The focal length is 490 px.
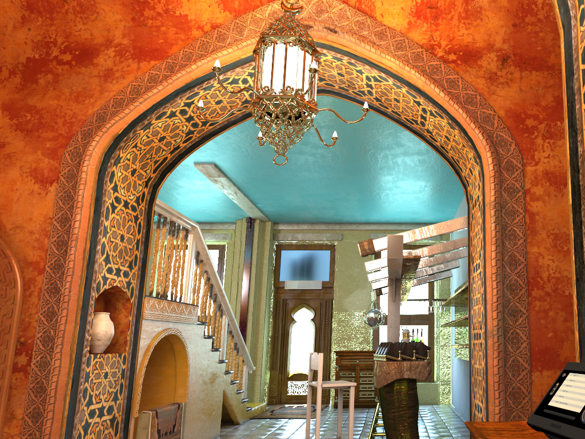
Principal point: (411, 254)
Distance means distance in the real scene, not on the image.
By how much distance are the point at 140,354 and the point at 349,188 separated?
5171 mm

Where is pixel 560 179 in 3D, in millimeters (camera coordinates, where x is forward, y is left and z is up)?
(4540, -1396, 696)

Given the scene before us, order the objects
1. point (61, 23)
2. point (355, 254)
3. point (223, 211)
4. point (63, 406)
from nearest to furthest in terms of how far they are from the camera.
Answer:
1. point (63, 406)
2. point (61, 23)
3. point (223, 211)
4. point (355, 254)

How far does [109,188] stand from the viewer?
4661 mm

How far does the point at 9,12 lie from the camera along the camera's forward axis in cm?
459

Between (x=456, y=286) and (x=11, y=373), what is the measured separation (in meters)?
8.24

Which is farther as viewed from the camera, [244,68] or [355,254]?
[355,254]

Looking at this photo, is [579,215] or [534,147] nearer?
[579,215]

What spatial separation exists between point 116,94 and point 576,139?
4.31 meters

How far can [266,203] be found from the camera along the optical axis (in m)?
10.6

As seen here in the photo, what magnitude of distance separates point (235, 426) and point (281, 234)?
5044mm

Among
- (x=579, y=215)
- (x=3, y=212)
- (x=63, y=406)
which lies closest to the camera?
(x=579, y=215)

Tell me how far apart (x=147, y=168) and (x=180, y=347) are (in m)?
2.45

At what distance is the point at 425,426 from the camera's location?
8600mm

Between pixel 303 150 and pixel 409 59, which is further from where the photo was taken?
pixel 303 150

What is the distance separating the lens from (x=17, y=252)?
427 cm

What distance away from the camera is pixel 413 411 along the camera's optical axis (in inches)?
220

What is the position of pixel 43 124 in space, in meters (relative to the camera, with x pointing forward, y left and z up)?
(4.48, 3.39, 1.19)

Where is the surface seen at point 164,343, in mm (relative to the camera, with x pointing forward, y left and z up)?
(6365, 3193, -1162)

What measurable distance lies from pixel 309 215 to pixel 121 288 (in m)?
6.77

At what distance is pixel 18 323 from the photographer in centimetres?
415

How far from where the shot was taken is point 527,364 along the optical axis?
4.21m

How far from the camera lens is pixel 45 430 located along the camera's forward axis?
393 cm
